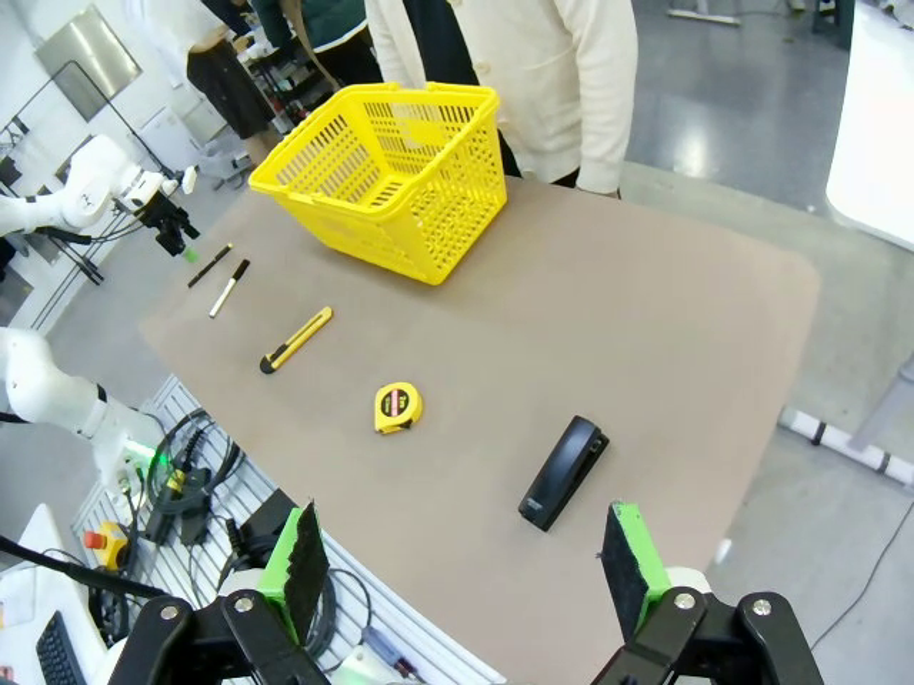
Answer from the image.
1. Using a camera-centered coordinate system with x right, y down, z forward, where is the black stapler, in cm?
(12.1, 8.5, 48.9)
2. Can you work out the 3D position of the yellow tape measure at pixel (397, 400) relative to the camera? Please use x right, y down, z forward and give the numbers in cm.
(-7.3, 5.5, 63.4)
